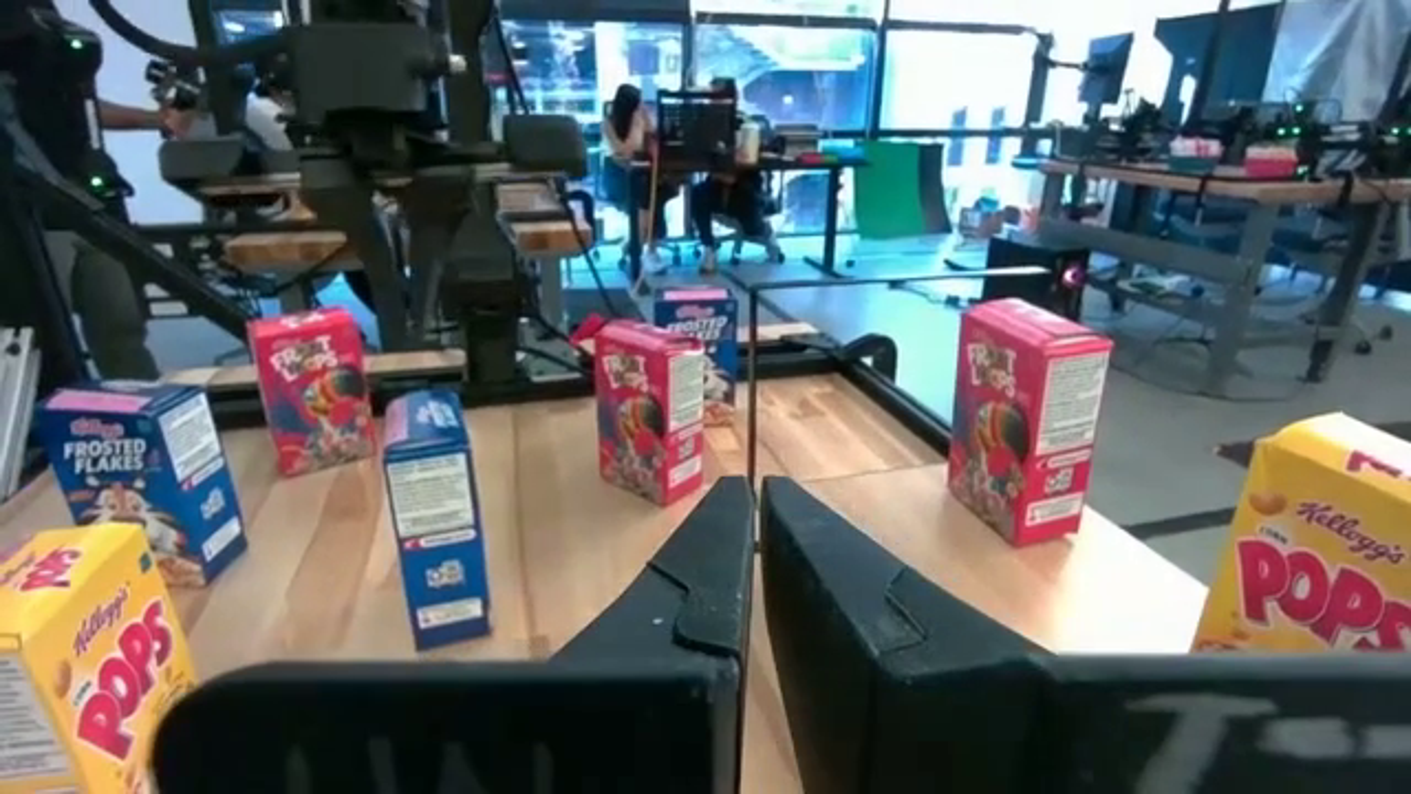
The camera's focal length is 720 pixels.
I'm wondering whether the red box seen at (1030, 371) is less wide than 200 mm. True or false?
Answer:
true
Please work out how wide the blue cereal box seen at (428, 464) is.
Answer:
40 mm
The yellow box seen at (95, 658) or the blue cereal box seen at (428, 464), which one's closer?
Answer:
the yellow box
How far is the red box seen at (1030, 371) from where the picture was taken?
Answer:
368 mm
